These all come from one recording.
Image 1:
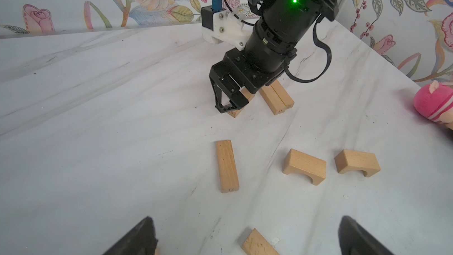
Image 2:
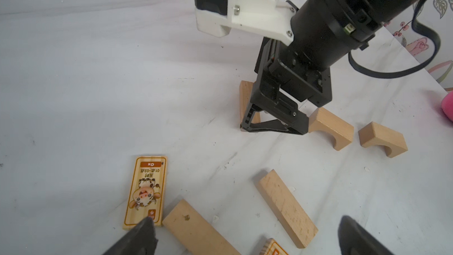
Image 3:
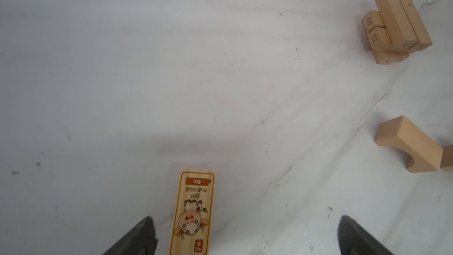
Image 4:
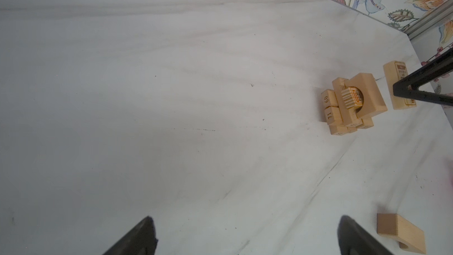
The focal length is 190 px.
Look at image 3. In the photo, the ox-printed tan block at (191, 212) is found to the left of the gripper.
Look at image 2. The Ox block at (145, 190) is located 12 centimetres from the end effector's fingertips.
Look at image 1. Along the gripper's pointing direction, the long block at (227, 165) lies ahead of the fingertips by 17 centimetres.
